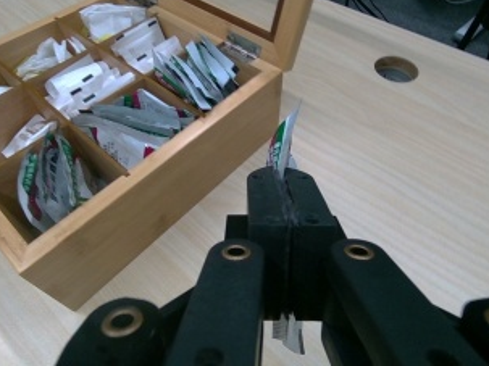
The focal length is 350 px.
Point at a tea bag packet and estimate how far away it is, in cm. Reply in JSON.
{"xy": [107, 18], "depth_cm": 34.2}
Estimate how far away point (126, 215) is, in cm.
23.0
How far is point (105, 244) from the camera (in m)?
0.229
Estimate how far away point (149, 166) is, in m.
0.227
